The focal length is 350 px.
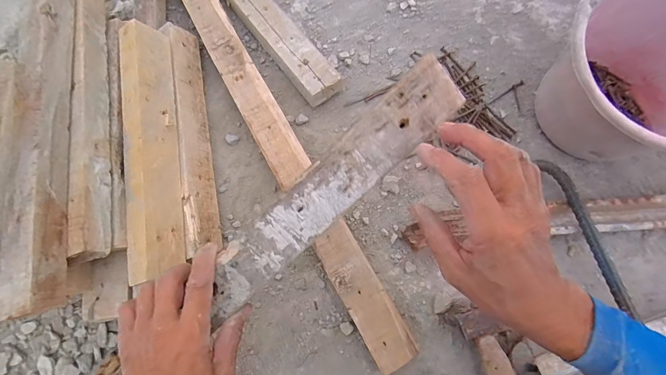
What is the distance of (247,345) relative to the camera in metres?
0.464

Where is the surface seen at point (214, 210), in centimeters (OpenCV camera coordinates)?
(-17.0, 3.3, 49.7)

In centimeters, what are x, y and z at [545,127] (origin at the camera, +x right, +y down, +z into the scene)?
(32.1, -9.0, 52.5)

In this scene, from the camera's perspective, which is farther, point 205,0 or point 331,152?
point 205,0

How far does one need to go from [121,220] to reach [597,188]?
656 mm

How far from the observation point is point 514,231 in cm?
23.0

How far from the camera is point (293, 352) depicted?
0.459 meters

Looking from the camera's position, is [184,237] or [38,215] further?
[184,237]

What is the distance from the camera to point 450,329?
463mm

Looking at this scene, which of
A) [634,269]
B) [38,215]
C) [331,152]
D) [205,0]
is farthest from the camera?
[205,0]

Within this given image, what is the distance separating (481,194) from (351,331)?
302 millimetres

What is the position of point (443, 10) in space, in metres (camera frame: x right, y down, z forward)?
(0.194, -0.311, 0.612)

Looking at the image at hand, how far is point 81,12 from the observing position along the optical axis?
1.505 ft

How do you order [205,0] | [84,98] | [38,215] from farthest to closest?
1. [205,0]
2. [84,98]
3. [38,215]

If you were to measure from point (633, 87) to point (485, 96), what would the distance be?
0.720ft

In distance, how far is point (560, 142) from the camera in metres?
0.515

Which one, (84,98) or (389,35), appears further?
(389,35)

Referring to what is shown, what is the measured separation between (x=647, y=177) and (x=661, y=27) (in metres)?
0.209

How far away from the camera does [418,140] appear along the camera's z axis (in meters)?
0.309

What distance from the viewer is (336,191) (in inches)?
12.48

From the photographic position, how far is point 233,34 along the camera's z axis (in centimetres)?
55.1

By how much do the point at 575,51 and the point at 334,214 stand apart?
0.333 meters

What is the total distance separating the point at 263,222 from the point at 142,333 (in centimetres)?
13.5
